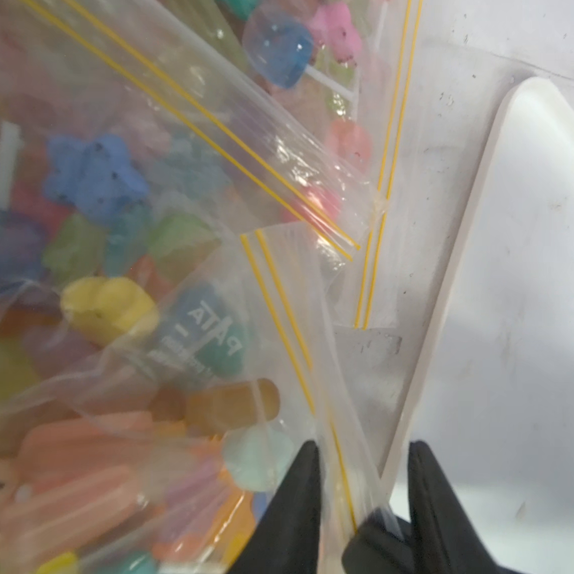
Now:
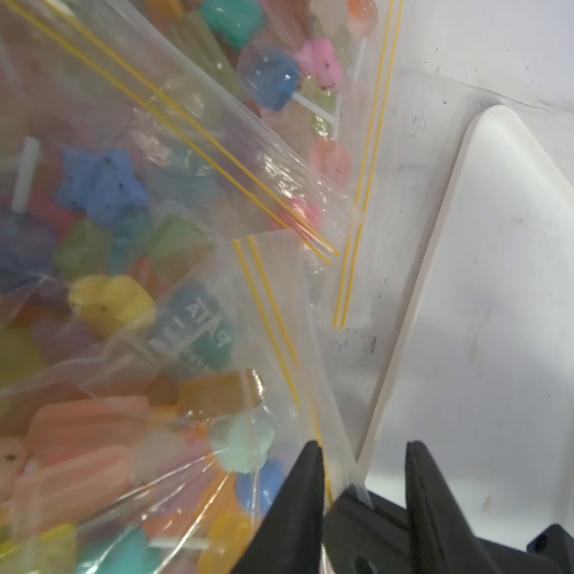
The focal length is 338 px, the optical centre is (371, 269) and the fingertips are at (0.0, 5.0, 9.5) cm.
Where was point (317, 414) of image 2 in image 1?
[336, 424]
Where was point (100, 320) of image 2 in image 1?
[95, 328]
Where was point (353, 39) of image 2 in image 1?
[373, 4]
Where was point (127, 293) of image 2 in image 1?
[124, 297]
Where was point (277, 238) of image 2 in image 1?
[289, 231]
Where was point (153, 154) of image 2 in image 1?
[150, 140]
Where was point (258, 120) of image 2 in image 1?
[267, 96]
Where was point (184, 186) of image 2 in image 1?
[187, 176]
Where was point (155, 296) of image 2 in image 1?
[157, 300]
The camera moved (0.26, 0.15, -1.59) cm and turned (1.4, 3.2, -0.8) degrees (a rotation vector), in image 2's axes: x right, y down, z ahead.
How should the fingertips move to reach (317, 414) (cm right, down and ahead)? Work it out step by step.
Match in image 1: (336, 424)
Lens distortion: small
Corrected for the turn = (336, 424) rotated by (-1.4, -3.2, 0.8) degrees = (314, 435)
Disparity in y = 435 - 414 = 21 px
Pixels from centre = 435 - 269 = 166 px
Depth = (focal length * move down - pixels from centre * move ahead) / disparity = (338 * 0.15 - 166 * (-1.59)) / 21 = (50.7 - (-263.94)) / 21 = 314.64 / 21 = 15.0 cm
Right of the camera ~ -2.4 cm
Down from the camera ~ 6.0 cm
Offset = (right, down, depth) - fingertips = (-2.4, 6.0, 15.0) - (0.0, 5.0, 9.5) = (-2.4, 1.0, 5.5) cm
Between the fingers? no
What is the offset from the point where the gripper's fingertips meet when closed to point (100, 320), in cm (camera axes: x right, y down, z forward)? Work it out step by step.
Match in image 1: (95, 328)
Lens distortion: small
Corrected for the turn = (95, 328) rotated by (-1.4, -3.2, 0.8) degrees = (60, 335)
Disparity in x = 60 - 100 = -40 px
Pixels from centre = 60 - 371 = -311 px
Depth = (focal length * move right - pixels from centre * move ahead) / disparity = (338 * 0.26 - (-311) * (-1.59)) / (-40) = (87.88 - 494.49) / (-40) = -406.61 / (-40) = 10.2 cm
Right of the camera = (x - centre x) * depth / focal length = (100 - 371) * 10.2 / 338 = -8.2 cm
Down from the camera = (y - centre y) * depth / focal length = (320 - 269) * 10.2 / 338 = 1.5 cm
Offset = (right, down, depth) - fingertips = (-8.2, 1.5, 10.2) - (0.0, 5.0, 9.5) = (-8.2, -3.5, 0.7) cm
Between the fingers? no
